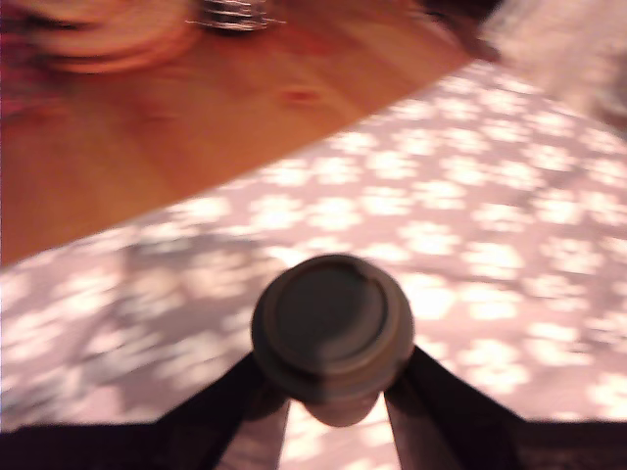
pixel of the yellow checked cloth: not in this picture
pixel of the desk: x=147, y=147
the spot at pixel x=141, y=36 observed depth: 42 cm
